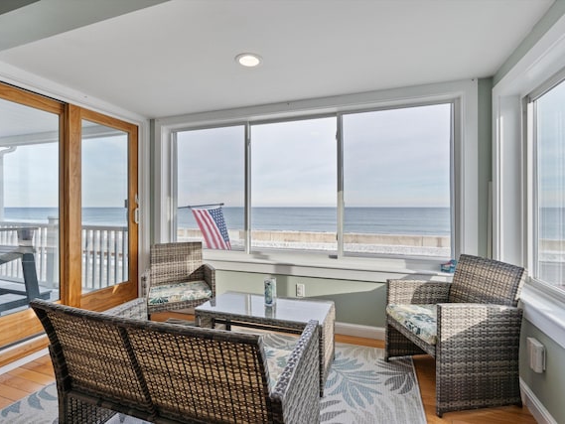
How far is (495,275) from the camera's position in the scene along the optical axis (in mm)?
2098

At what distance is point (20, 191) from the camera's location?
2575 mm

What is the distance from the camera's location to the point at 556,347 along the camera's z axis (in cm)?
167

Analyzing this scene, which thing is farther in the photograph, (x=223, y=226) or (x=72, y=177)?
(x=223, y=226)

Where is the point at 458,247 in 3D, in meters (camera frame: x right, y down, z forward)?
(1.55, 0.31, 2.82)

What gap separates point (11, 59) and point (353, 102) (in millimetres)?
2709

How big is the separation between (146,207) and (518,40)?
12.3 feet

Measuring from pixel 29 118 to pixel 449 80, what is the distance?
3.52m

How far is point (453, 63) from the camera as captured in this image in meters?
2.37

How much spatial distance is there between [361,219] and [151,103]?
96.5 inches

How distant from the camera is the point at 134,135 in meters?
3.69

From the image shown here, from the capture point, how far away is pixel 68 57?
2221 millimetres

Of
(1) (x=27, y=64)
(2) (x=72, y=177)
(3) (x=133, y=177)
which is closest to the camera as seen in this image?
(1) (x=27, y=64)

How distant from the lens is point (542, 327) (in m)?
1.76

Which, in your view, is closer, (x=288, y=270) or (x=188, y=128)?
(x=288, y=270)

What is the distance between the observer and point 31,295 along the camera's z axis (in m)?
2.64

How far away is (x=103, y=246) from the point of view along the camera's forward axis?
3.32 metres

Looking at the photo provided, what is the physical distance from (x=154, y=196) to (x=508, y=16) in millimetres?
3590

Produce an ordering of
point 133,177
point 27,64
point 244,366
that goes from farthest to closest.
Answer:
point 133,177, point 27,64, point 244,366

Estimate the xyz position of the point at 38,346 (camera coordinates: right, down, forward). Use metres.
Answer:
(-2.01, 1.10, 2.60)

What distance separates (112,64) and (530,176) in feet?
10.3

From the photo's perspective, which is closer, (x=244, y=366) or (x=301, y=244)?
(x=244, y=366)

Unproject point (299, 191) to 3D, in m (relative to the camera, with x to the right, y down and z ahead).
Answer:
(0.18, -0.23, 3.47)
